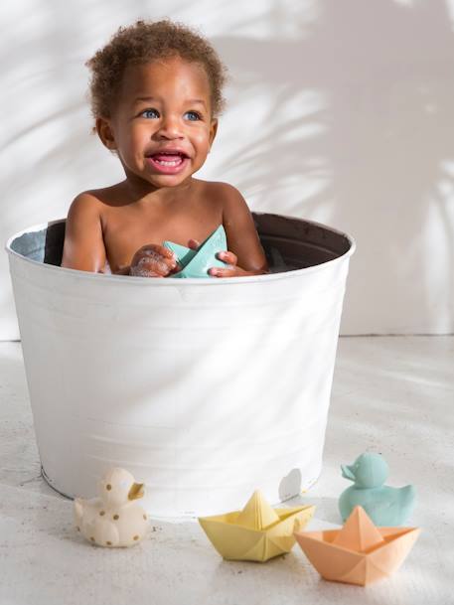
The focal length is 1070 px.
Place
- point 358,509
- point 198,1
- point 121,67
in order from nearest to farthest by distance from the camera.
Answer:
point 358,509 → point 121,67 → point 198,1

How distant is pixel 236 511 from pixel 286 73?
105 centimetres

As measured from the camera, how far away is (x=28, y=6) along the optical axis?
80.4 inches

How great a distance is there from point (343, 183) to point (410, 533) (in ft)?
3.51

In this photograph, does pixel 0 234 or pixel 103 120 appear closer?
pixel 103 120

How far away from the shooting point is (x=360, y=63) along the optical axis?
2109 millimetres

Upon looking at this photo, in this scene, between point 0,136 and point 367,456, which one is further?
point 0,136

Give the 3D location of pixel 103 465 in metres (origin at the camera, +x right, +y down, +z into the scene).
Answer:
(-0.16, 0.21, 1.39)

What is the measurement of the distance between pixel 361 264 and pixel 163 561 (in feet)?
3.53

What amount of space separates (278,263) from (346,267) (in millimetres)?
298

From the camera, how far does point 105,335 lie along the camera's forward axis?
132 cm

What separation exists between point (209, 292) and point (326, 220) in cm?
96

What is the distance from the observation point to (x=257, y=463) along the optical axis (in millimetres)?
1398

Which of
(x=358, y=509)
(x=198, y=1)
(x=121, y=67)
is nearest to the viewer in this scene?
(x=358, y=509)

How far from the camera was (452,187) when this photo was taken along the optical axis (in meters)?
2.21

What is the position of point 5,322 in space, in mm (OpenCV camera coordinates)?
(-455, 41, 2189)

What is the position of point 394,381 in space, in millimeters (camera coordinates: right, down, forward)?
(304, 144, 1932)

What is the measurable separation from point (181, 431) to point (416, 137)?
41.6 inches

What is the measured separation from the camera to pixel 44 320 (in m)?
1.38

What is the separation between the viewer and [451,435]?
1676 millimetres

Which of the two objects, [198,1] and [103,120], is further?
[198,1]

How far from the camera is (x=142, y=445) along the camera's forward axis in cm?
136

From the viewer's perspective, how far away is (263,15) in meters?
2.09
